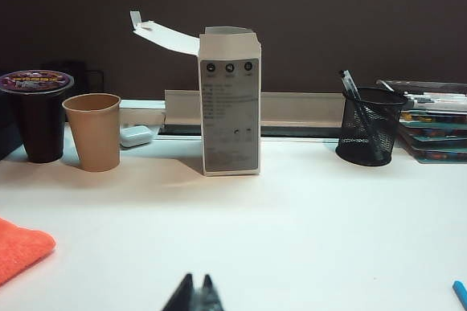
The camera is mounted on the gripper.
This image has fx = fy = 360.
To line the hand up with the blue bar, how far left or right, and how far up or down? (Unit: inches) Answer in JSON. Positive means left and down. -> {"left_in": -8.2, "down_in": 7.6}
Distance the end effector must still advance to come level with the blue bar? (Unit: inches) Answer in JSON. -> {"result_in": 6.1}
